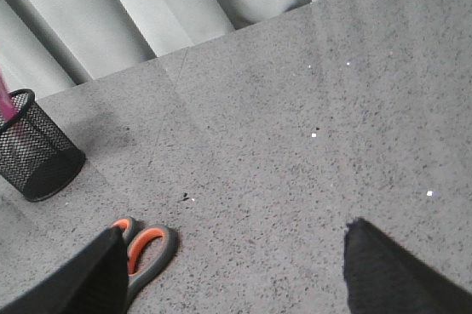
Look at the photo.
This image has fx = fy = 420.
### Do you need to move left to be aligned with the pen at (2,95)? (Y/N)
Y

### teleop check: sideways distance from claw to the bin at (23,151)?
9 inches to the left

### Estimate how much forward motion is left before the fingertips come level with the bin at (23,151).
13 inches

### Looking at this photo, what's the depth of the pen at (2,95)?
18 inches

